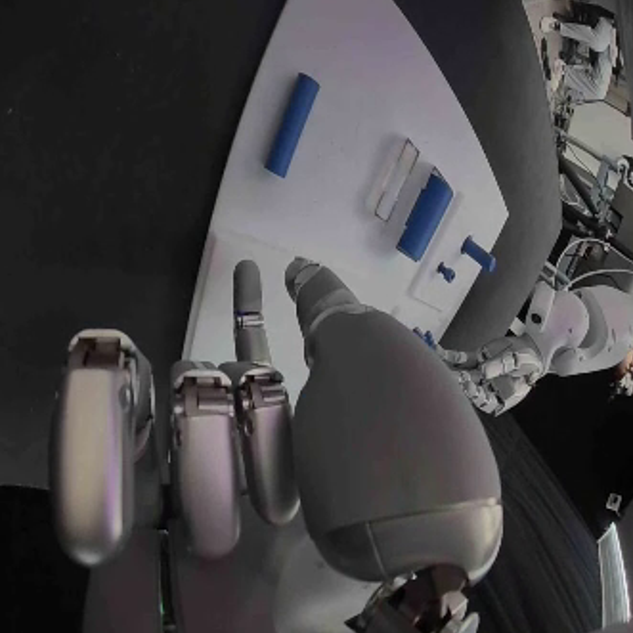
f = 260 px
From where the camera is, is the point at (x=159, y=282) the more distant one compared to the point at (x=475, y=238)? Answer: No
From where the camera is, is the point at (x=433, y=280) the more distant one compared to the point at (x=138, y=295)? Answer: Yes
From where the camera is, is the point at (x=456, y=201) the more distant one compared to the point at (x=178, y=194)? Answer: Yes
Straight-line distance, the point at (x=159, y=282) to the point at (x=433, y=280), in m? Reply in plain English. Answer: It's about 0.286 metres.
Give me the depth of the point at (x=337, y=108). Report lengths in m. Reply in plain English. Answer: Maybe 0.154 metres.
